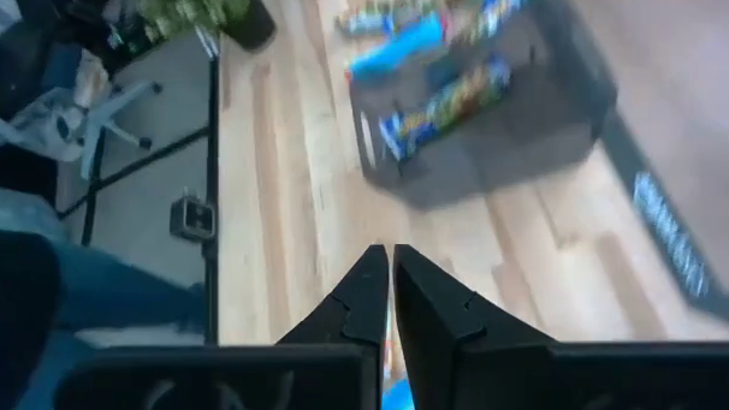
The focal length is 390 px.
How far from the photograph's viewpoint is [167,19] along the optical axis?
463mm

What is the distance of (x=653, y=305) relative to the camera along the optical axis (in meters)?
0.283

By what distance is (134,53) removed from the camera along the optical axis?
0.745m

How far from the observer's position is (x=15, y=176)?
6.927 feet

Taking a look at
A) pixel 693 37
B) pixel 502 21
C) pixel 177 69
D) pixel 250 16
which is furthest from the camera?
pixel 177 69

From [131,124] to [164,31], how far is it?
6.961ft

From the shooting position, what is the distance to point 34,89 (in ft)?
5.341

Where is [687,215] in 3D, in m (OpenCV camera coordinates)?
(0.240, 0.008, 0.292)

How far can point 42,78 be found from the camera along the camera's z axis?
163.7 cm

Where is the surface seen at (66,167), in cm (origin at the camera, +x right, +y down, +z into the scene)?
(-185.5, -23.2, 238.9)

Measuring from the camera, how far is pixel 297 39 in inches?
21.96

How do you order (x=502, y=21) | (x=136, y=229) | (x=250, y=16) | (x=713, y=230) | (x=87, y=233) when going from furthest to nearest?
(x=87, y=233), (x=136, y=229), (x=250, y=16), (x=502, y=21), (x=713, y=230)

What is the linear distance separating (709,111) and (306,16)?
48.6 centimetres

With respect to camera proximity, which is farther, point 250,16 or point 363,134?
point 250,16

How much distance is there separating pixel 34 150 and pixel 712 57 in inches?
116.42

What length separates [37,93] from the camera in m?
1.644

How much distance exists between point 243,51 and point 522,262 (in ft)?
1.679

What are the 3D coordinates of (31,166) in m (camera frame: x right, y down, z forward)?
(-1.922, -0.222, 2.211)

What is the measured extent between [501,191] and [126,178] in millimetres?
2233

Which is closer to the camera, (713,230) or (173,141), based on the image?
(713,230)

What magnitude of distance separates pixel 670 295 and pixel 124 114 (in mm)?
2711

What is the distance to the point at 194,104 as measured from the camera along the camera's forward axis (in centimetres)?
205.5

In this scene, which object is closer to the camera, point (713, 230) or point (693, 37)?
point (713, 230)
